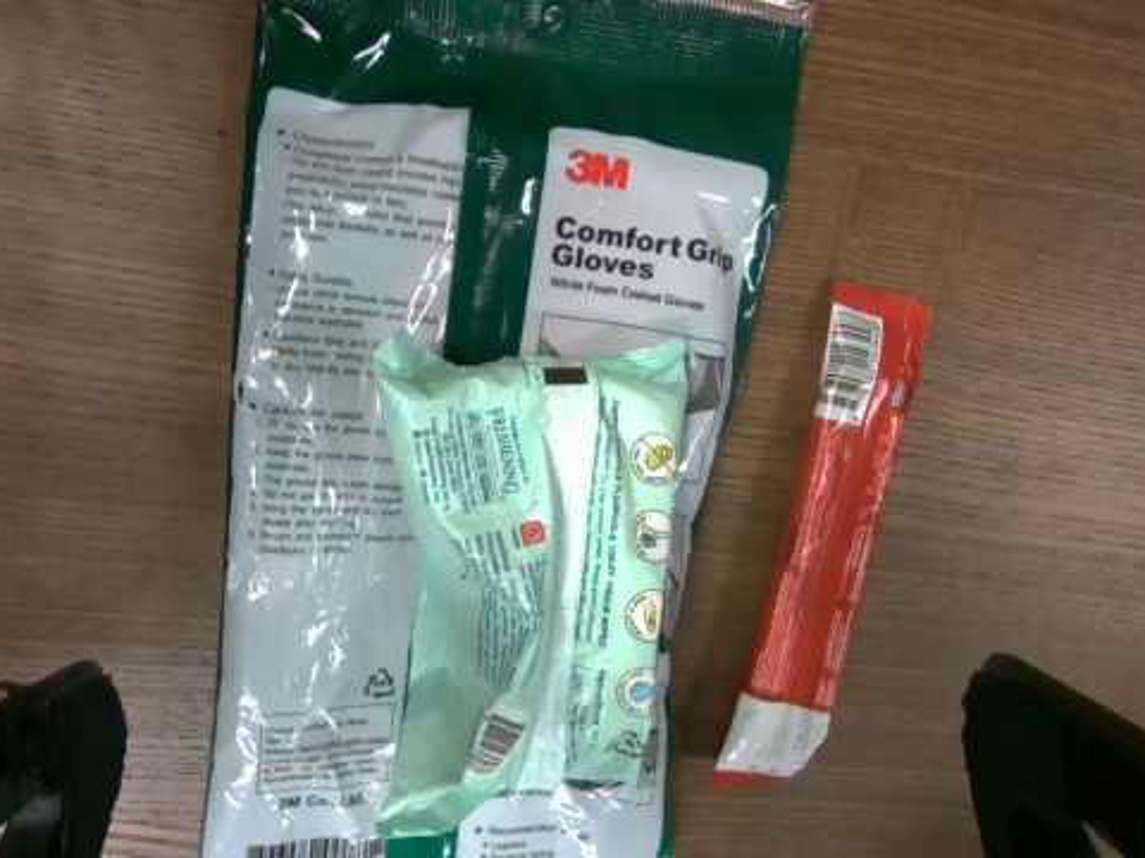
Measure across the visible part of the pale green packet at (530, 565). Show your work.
Real size ≈ 10.8 cm
Opposite edges: (530, 358), (532, 787)
Size in the image = √((532 − 530)² + (787 − 358)²) = 429 px
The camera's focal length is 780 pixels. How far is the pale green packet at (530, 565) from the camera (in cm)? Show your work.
Depth = focal length × real size ÷ size in the image = 780 × 10.8 ÷ 429 = 19.6 cm
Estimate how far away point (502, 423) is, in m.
0.178
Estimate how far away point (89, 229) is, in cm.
19.9
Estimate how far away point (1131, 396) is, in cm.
24.2
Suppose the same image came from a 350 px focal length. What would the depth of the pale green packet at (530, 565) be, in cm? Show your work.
Depth = focal length × real size ÷ size in the image = 350 × 10.8 ÷ 429 = 8.8 cm
